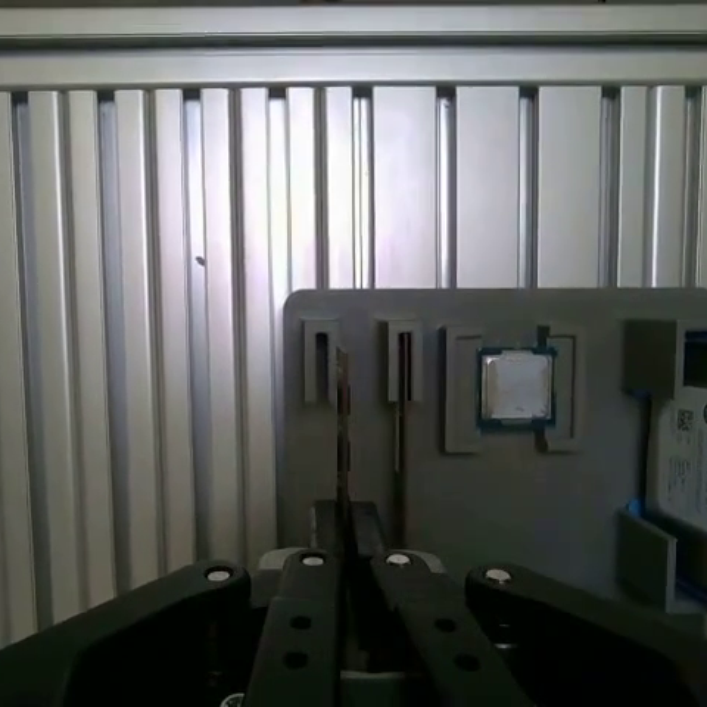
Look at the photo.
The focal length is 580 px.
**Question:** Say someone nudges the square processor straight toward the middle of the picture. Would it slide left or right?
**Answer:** left

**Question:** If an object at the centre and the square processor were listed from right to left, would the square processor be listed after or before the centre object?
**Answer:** before

